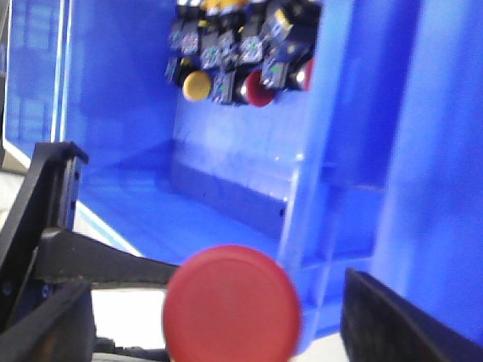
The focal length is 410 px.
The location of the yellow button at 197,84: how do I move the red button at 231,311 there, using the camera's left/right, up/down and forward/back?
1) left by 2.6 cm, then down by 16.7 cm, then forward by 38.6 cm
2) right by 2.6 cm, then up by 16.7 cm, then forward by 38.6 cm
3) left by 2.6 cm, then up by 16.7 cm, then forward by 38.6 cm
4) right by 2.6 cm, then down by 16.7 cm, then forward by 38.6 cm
3
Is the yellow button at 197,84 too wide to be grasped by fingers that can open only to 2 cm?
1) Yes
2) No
1
